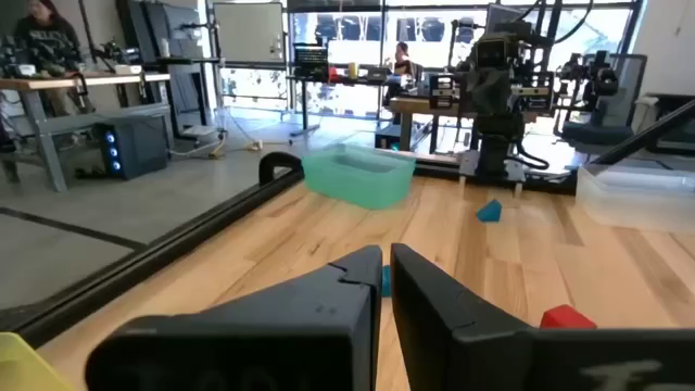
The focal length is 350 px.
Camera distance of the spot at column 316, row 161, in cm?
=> approximately 62.7 centimetres
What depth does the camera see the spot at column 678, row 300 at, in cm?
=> approximately 38.1 centimetres
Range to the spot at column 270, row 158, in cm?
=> approximately 72.4 centimetres
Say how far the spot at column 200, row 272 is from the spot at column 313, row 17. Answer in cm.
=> approximately 432.8 centimetres
